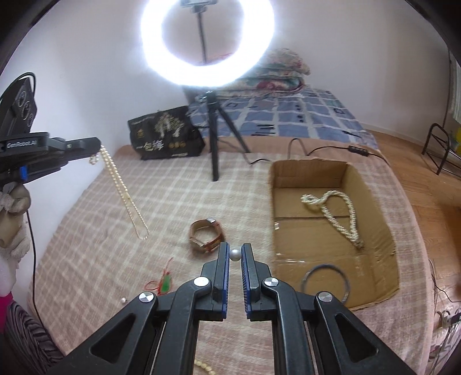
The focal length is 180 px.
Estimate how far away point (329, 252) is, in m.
0.24
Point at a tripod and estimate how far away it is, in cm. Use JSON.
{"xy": [213, 106], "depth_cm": 35.1}
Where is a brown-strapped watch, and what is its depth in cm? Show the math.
Position in the image: (209, 223)
Edges: (189, 239), (223, 232)
Size in the image = sqrt((223 - 189)^2 + (239 - 232)^2) = 35 px
Real size: about 5.6 cm
Depth = focal length * real size / size in the image = 180 * 5.6 / 35 = 28.8 cm
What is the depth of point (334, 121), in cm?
62.7
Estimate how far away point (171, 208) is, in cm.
36.2
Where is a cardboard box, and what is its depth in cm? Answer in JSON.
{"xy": [306, 241], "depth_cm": 25.9}
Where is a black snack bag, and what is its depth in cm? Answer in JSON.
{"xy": [164, 134], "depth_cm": 47.0}
